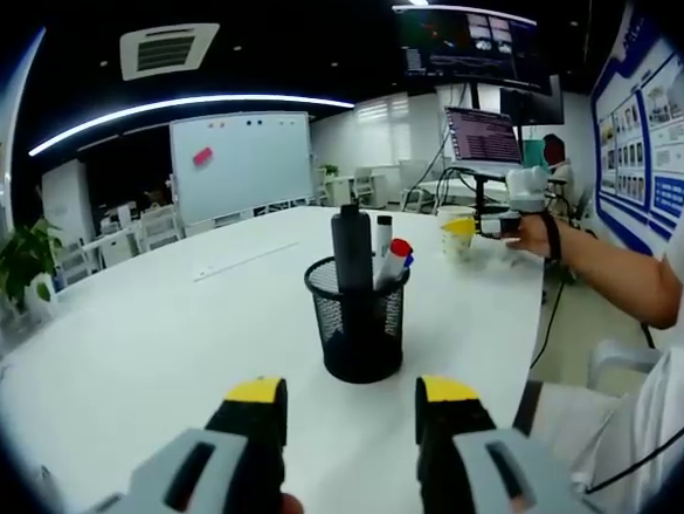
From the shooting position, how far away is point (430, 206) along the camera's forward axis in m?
2.33

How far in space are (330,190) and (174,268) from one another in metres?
3.94

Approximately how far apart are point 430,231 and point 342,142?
5.93 m

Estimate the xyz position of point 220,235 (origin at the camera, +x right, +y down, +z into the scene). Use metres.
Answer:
(-0.483, -0.084, 0.890)

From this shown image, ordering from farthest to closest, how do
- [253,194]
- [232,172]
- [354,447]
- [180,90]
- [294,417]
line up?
[180,90] > [253,194] > [232,172] > [294,417] > [354,447]

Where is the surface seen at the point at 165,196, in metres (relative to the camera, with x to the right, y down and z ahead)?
(-4.197, -1.447, 4.602)

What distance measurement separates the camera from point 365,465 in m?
0.12

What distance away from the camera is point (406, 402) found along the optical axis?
17.6 cm

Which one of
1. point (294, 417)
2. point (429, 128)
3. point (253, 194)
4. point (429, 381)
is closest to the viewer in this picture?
point (429, 381)

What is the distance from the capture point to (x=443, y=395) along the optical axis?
0.268 feet

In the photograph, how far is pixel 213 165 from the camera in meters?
1.16

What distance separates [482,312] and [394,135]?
17.924 feet

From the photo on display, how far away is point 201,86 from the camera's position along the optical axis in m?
2.75

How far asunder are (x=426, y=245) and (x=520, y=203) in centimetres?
24.2

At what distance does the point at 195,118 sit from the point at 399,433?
1.49m

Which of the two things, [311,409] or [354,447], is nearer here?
[354,447]

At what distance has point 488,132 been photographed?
73.6 centimetres

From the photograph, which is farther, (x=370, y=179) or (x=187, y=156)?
(x=370, y=179)

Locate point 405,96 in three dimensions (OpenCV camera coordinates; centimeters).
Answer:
(134.1, -349.8, 440.7)

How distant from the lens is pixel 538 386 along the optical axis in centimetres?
24.8

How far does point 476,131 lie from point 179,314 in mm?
1036

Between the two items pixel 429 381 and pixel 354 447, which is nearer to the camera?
pixel 429 381

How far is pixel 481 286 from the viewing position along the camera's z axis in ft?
1.10
